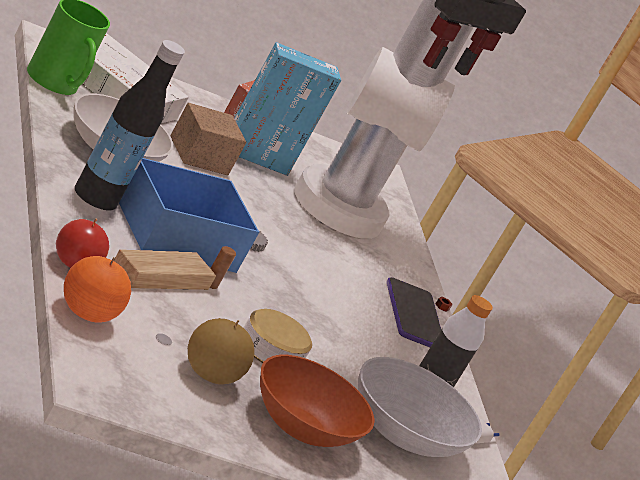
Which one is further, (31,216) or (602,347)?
(602,347)

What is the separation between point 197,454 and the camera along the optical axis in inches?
103.08

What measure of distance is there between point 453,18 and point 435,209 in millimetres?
1415

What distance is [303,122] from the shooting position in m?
3.30

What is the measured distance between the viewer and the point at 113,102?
3.18 metres

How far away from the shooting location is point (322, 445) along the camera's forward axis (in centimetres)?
271.8

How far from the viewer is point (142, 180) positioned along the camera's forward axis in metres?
2.98

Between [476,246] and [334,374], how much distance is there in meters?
2.27

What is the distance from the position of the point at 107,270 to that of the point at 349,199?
25.04 inches

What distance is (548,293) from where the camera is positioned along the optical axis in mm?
5037

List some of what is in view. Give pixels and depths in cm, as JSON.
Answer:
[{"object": "cylinder", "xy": [222, 265], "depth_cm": 293.2}]

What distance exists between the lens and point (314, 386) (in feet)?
9.23

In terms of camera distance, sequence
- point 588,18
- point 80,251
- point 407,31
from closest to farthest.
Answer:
1. point 80,251
2. point 407,31
3. point 588,18

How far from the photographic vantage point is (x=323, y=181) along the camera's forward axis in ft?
10.79

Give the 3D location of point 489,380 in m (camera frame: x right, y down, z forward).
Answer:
(0.328, 0.271, 4.555)

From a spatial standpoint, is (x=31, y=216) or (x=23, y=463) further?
(x=23, y=463)

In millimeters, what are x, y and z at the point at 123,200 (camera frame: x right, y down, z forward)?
(-251, -50, 3011)

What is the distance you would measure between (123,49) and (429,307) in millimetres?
576
